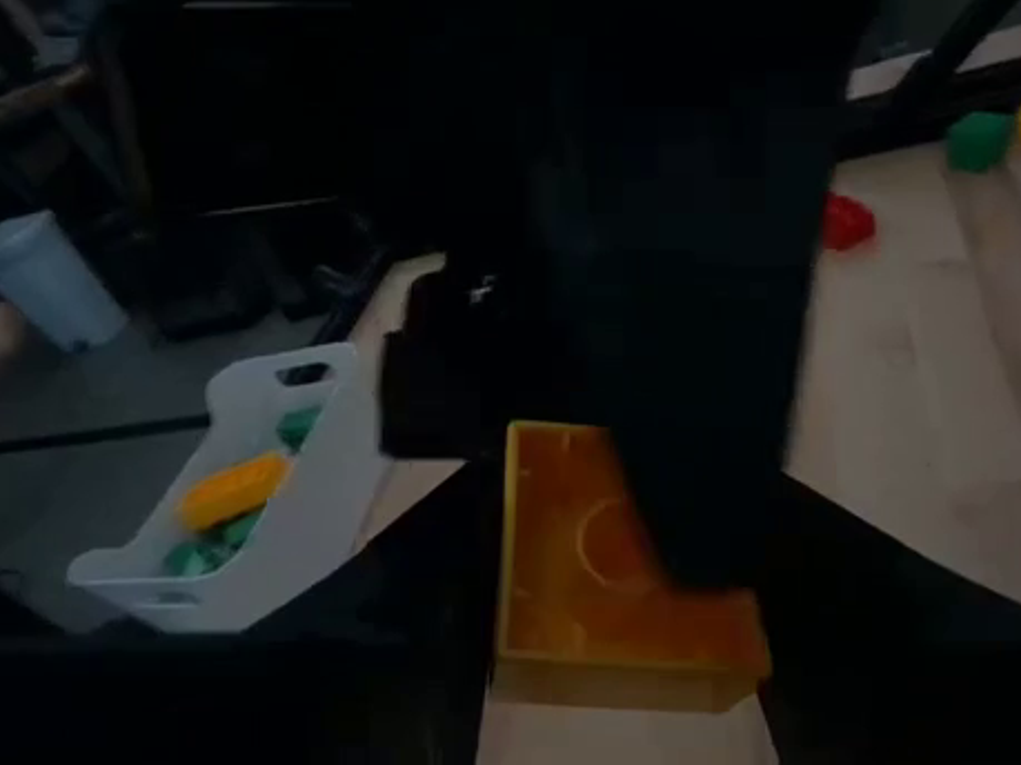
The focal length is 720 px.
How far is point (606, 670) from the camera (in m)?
0.08
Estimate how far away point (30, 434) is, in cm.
295.6
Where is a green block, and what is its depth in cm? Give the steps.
Location: (979, 134)
Edge pixels: (980, 112), (980, 172)
Span in pixels = 172 - 112 = 60 px
Real span ~ 4.4 cm
Depth = focal length * real span / span in pixels = 720 * 4.4 / 60 = 52.8 cm
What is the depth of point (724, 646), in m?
0.08
